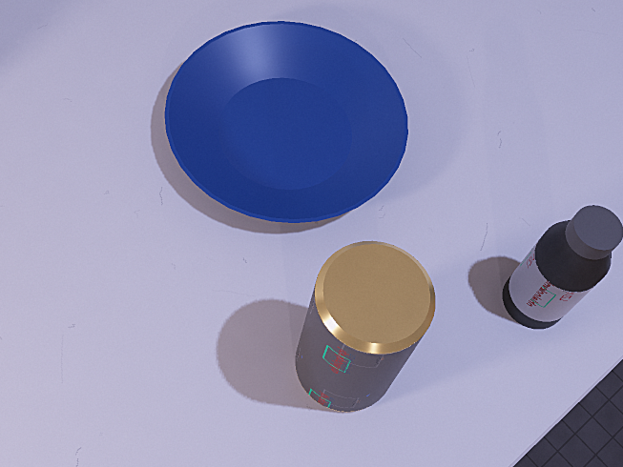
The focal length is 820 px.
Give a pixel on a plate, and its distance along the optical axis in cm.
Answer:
(286, 122), 62.9 cm

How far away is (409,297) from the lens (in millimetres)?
442

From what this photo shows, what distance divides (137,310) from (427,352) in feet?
0.649

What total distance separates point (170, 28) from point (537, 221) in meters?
0.326

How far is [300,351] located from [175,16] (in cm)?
31.2

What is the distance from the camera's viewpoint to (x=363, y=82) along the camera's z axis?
640 millimetres

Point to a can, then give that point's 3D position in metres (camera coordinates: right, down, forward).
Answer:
(363, 324), at (0.027, 0.048, 0.432)

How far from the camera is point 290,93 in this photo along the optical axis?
64.1 cm

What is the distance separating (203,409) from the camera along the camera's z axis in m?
0.524

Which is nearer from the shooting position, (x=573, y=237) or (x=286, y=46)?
(x=573, y=237)

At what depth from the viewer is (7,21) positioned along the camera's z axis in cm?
64.9

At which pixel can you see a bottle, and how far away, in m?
(562, 267), 0.506 m

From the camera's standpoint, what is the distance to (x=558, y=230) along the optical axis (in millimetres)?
511

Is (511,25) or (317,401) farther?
(511,25)

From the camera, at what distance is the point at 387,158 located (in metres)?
0.604

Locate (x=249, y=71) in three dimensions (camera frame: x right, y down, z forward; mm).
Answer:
(-48, -126, 642)

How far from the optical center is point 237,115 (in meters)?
0.627

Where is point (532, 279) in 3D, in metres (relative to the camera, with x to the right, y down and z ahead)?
(0.142, 0.030, 0.534)

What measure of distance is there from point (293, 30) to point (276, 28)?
0.014 meters

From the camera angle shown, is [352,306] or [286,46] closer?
[352,306]
